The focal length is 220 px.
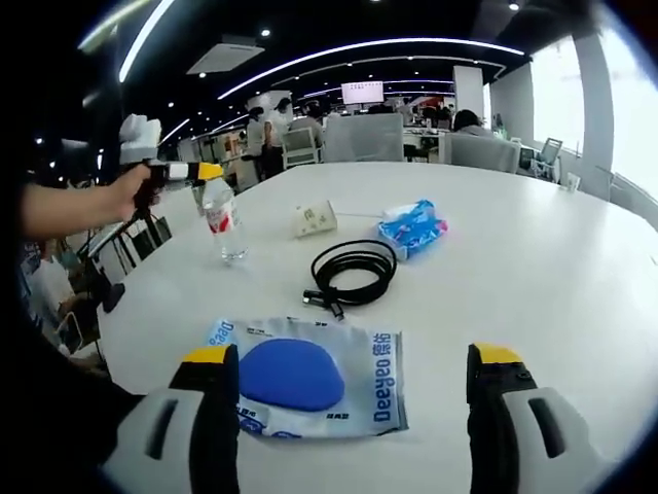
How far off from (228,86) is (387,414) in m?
6.278

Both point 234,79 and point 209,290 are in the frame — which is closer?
point 209,290

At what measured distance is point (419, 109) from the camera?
14.976 ft

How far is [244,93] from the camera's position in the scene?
4279mm

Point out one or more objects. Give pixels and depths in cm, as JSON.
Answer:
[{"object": "table", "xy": [514, 268], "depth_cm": 27.7}, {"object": "packet", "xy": [308, 386], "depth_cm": 17.1}]

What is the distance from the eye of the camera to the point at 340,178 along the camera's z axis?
2.615 feet

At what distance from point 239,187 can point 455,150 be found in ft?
14.730

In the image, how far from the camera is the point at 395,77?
4636 millimetres

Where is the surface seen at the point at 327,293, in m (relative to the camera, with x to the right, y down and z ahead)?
(-0.026, 0.053, 0.269)

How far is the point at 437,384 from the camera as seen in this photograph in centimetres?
16.6

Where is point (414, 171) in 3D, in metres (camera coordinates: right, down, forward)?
(0.267, -0.319, 0.802)

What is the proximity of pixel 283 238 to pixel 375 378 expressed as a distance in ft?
1.127

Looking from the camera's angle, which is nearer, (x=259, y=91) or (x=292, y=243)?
(x=292, y=243)

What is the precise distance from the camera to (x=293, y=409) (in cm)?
15.3

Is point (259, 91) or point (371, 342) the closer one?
point (371, 342)

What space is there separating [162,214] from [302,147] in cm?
215.3

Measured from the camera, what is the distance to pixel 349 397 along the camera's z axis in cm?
16.1

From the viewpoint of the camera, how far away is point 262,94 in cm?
423.4
